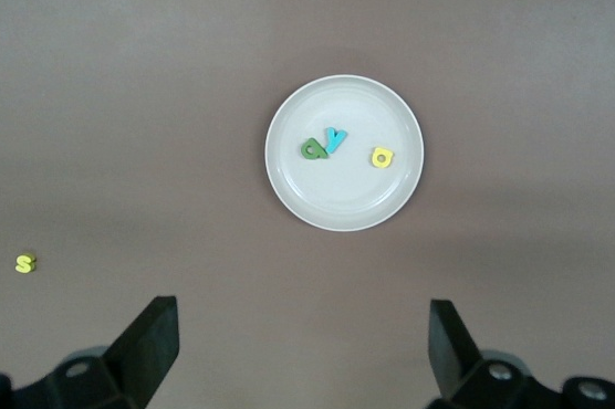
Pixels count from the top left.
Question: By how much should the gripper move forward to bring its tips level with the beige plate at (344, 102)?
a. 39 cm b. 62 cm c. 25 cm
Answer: a

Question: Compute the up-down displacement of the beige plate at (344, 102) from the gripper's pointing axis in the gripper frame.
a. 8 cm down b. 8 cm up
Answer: b

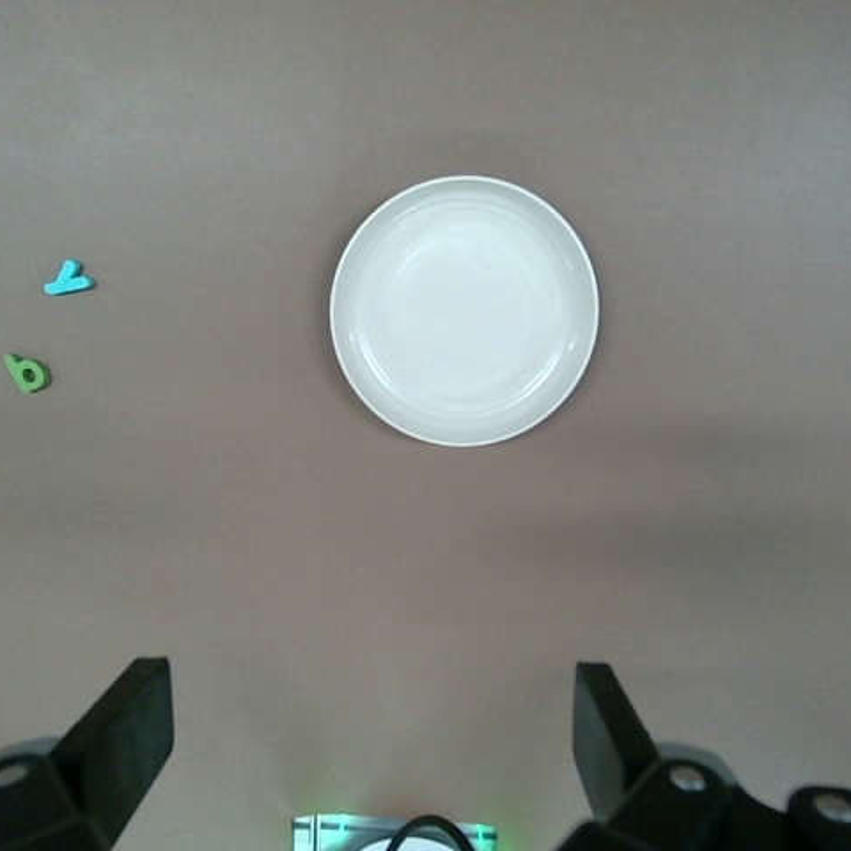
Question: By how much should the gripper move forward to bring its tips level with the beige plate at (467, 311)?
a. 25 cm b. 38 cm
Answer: b

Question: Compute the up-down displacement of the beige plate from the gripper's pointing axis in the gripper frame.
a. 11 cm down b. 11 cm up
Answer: b

